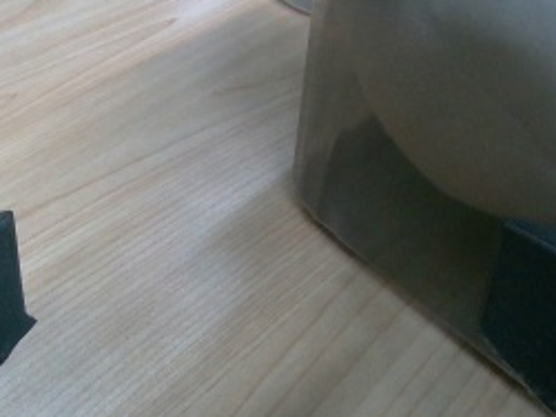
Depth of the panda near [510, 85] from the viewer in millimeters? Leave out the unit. 86
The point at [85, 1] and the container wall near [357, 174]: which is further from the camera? point at [85, 1]
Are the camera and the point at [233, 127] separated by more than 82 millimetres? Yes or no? Yes
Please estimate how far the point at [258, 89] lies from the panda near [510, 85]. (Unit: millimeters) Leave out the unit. 145
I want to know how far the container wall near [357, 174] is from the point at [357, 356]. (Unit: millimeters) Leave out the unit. 55
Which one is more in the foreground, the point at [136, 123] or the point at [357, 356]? point at [357, 356]
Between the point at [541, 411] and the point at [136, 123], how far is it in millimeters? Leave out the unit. 170
